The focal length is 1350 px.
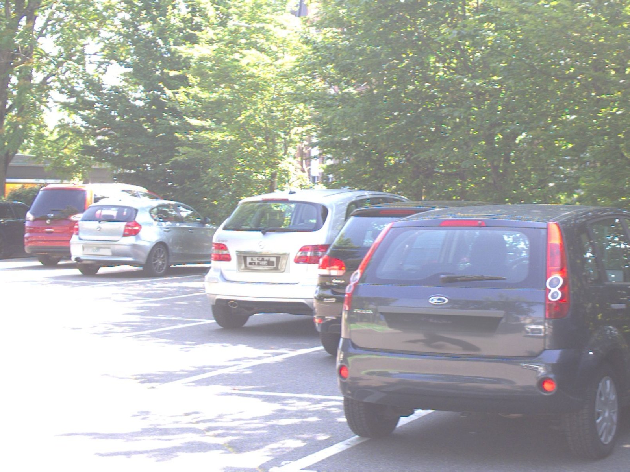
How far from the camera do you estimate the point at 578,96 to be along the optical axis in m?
14.4

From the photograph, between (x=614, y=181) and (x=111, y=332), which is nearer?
(x=614, y=181)

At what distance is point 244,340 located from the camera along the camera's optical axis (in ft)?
47.4

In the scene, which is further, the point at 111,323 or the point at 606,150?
the point at 111,323

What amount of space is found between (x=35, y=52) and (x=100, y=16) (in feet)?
6.96

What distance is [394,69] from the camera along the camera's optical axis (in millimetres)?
17166

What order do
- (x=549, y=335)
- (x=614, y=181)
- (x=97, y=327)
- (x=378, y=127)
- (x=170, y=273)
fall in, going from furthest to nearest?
(x=170, y=273) > (x=378, y=127) > (x=97, y=327) > (x=614, y=181) > (x=549, y=335)

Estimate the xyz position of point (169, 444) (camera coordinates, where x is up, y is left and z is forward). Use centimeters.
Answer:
(-133, 93, 864)

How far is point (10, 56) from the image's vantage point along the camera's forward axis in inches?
1511

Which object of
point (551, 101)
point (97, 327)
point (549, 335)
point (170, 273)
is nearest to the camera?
point (549, 335)

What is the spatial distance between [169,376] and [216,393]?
110 centimetres

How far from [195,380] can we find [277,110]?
1553cm

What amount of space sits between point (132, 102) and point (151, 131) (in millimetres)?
1647

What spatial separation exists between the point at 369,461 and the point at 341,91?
1454 cm

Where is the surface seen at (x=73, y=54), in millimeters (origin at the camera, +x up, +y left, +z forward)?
(5105, 6831, 38267)

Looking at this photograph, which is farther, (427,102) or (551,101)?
(427,102)

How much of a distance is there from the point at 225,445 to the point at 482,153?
29.1ft

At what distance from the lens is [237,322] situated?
50.3ft

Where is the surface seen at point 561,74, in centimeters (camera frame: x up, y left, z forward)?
(177, -271, 1481)

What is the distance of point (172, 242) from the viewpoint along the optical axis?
83.1 ft

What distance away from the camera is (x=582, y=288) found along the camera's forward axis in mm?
7587

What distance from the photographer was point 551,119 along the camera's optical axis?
49.6 feet

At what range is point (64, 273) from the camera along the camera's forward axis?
84.8 feet
